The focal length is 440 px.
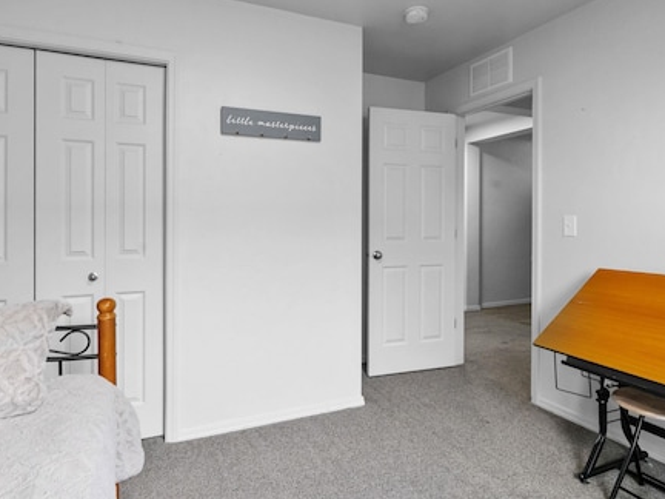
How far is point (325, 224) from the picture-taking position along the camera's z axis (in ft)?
9.96

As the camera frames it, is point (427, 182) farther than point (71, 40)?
Yes

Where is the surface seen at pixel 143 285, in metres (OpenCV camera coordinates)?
(-1.13, 0.22, 2.64)

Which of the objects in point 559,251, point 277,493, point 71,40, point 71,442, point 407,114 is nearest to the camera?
point 71,442

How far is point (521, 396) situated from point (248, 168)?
8.49 ft

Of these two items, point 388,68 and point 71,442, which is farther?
point 388,68

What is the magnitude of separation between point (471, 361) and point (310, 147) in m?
2.60

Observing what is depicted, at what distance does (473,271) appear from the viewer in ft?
22.6

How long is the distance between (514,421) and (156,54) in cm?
317

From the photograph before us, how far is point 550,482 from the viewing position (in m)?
2.13

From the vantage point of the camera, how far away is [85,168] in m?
2.51

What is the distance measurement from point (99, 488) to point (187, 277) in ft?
5.44

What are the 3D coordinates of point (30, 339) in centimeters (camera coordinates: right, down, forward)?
(-106, 32, 154)

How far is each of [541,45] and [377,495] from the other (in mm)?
3061

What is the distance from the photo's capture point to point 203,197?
2.69 meters

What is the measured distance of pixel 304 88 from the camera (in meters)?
2.96

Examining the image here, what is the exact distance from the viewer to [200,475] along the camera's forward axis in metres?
2.22

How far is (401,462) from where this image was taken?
2325 millimetres

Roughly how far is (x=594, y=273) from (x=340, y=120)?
6.23 feet

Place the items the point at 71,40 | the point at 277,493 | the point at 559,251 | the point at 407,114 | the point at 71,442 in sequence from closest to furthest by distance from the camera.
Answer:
the point at 71,442, the point at 277,493, the point at 71,40, the point at 559,251, the point at 407,114

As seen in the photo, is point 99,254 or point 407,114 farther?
point 407,114

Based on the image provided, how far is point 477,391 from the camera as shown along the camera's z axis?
11.1 feet

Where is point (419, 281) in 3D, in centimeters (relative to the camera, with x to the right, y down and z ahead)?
(77, 28, 387)
